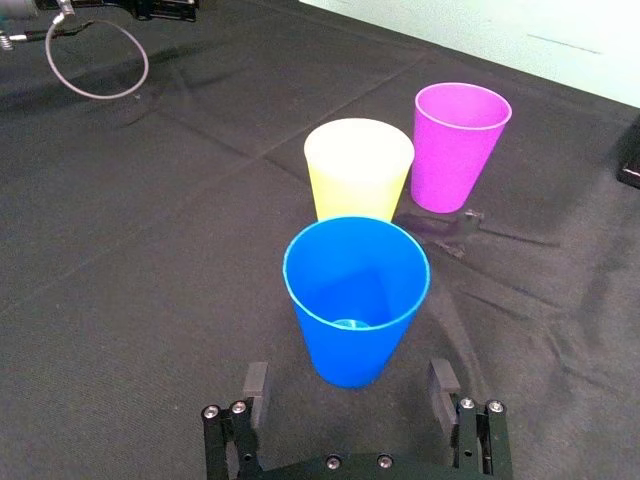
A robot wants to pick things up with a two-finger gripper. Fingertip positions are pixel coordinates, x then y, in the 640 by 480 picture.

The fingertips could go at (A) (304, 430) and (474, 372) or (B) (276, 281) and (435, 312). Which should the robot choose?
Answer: B

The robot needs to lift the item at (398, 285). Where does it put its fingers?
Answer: [[267, 292], [440, 312]]

